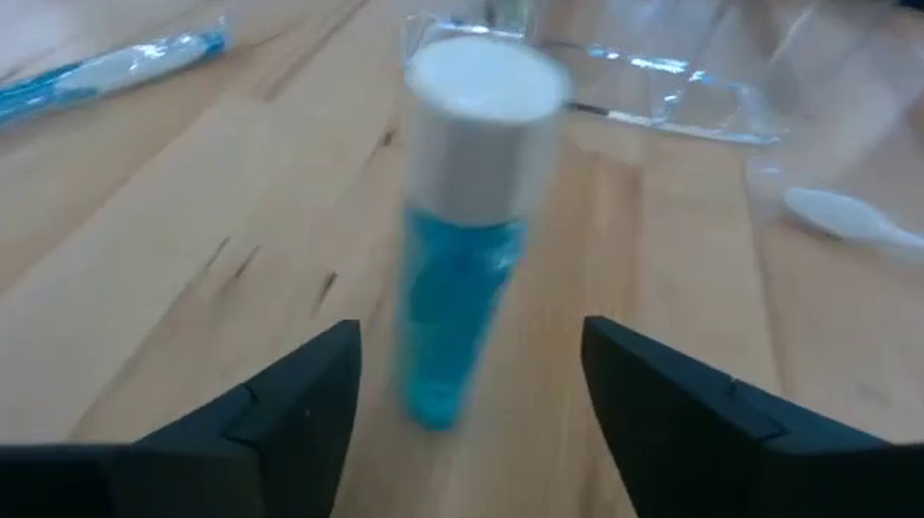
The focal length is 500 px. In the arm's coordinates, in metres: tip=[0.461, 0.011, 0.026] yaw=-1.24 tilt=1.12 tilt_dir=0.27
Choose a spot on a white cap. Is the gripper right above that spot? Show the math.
White cap: at (488, 86)
Spot straight below the gripper: (478, 331)
Gap right in the picture ≈ -0.009 m
Gap up in the picture ≈ 0.003 m
Picture right, in the arm's axes = (cos(yaw), sin(yaw)) = (cos(-1.24), sin(-1.24)) = (0.325, -0.946)
Picture up, in the arm's axes = (-sin(yaw), cos(yaw)) = (0.946, 0.325)
Move = gap right × picture right + gap up × picture up = -0.009 × (0.325, -0.946) + 0.003 × (0.946, 0.325) = (0.000, 0.009) m
Target = tip + move = (0.461, 0.011) + (0.000, 0.009) = (0.461, 0.020) m
Length of the move = √(0.000² + 0.009²) = 0.009 m
Lined up (within 0.02 m)? 0.009 < 0.02, so yes
